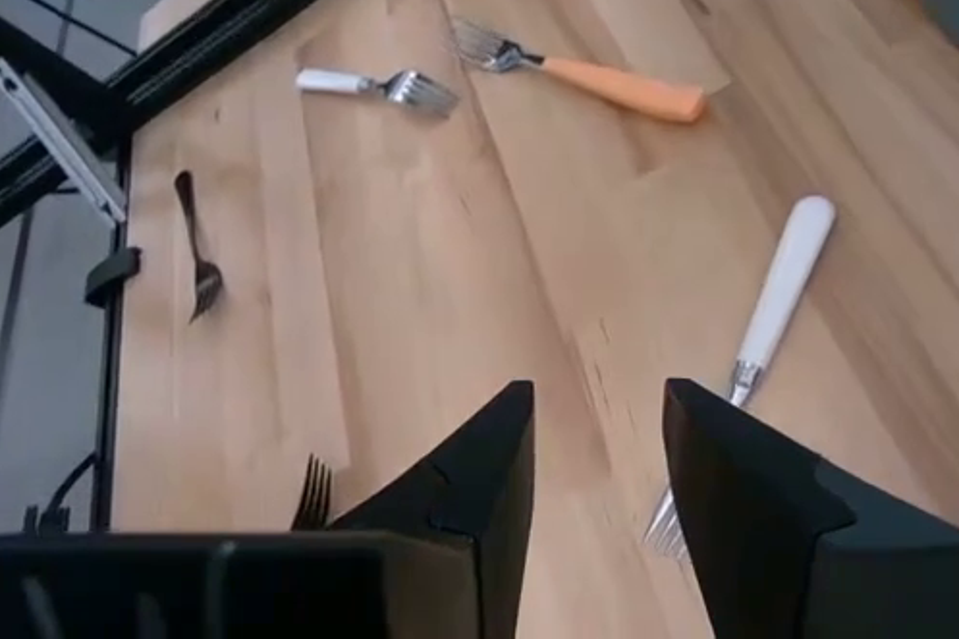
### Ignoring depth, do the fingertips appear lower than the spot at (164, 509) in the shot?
No.

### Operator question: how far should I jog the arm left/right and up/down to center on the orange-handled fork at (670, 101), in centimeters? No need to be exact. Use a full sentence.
Before approaching the orange-handled fork at (670, 101), the arm must first move 5 centimeters to the right and 3 centimeters up.

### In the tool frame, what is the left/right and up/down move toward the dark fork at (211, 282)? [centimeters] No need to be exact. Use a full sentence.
Aligning the claw with the dark fork at (211, 282) in gripper coordinates takes 25 centimeters to the left and 10 centimeters down.

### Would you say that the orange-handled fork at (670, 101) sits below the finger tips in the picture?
No.

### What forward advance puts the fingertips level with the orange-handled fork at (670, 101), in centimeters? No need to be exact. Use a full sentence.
Looking down the gripper's axis, the fingertips are behind the orange-handled fork at (670, 101) by 25 centimeters.

